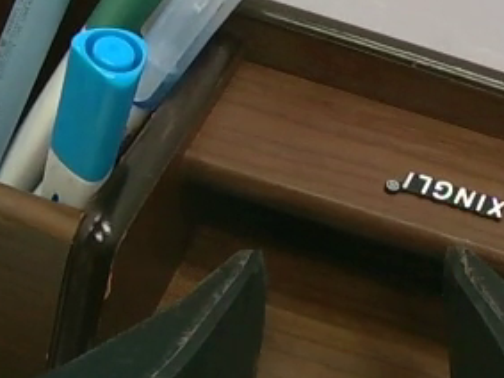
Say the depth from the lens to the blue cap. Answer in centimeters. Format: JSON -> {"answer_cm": 11.7}
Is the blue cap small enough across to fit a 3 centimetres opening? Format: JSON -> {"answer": true}
